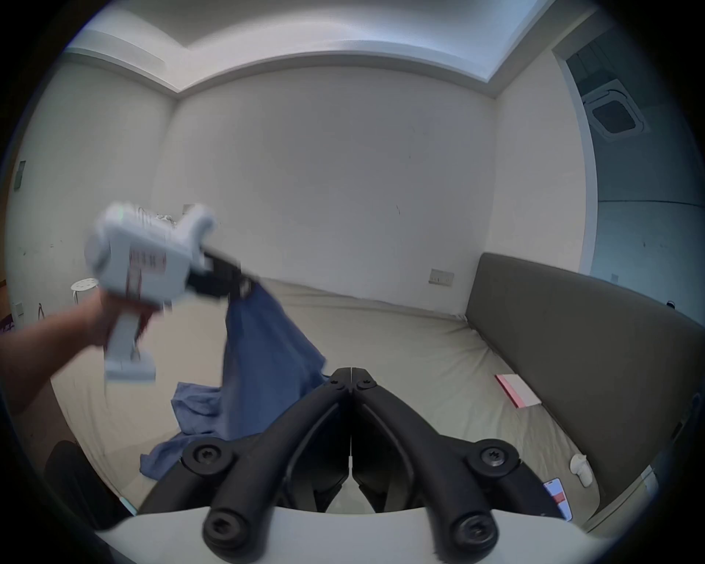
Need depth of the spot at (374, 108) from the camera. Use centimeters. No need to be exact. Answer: About 115 centimeters from the camera.
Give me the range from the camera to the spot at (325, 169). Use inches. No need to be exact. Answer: Estimated at 51 inches.
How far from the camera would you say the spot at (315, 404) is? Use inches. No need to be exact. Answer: Roughly 3 inches.
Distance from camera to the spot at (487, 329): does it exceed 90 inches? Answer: no
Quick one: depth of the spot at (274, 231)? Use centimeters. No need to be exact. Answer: Somewhere near 141 centimeters.
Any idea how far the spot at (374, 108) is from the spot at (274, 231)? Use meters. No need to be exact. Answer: Estimated: 1.17 meters.
